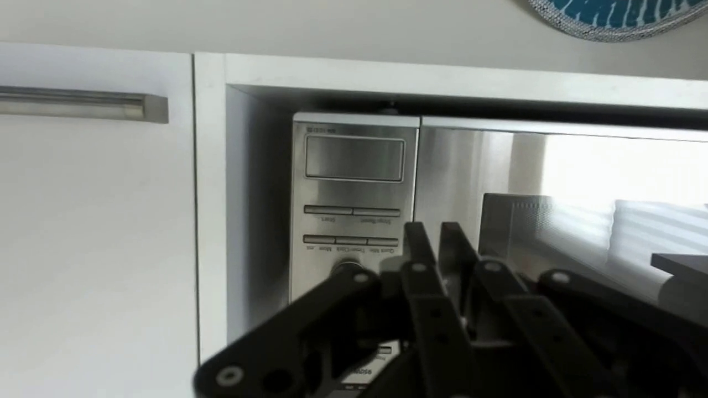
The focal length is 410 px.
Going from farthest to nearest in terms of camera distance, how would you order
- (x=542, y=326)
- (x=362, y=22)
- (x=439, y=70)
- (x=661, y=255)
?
(x=362, y=22)
(x=661, y=255)
(x=439, y=70)
(x=542, y=326)

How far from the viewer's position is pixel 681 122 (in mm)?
306

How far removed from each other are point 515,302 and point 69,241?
0.929 ft

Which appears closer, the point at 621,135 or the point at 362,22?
the point at 621,135

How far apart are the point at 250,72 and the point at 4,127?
6.19 inches

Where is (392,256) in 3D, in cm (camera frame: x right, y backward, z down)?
(2.5, -28.7, 3.9)

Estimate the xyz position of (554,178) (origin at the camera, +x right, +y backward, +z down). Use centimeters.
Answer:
(13.7, -28.3, -1.5)

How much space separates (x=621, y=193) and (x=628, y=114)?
5.8 centimetres

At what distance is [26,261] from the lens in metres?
0.269

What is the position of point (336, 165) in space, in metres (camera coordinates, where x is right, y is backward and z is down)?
(-0.014, -0.274, -0.024)

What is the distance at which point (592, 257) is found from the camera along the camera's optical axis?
0.965 ft

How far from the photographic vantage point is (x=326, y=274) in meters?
0.288

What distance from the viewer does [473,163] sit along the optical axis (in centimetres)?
27.9

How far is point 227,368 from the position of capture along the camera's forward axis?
0.085 meters

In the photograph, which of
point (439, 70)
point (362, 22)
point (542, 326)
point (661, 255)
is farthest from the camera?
point (362, 22)

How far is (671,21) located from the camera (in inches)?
23.37

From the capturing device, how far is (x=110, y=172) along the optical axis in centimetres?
26.2

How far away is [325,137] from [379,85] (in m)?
0.049

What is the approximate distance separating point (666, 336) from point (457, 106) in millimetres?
221

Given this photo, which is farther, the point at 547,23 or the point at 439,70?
the point at 547,23

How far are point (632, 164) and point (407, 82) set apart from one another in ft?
0.556

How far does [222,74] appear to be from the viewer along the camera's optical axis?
0.828 feet

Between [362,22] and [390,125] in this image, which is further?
[362,22]
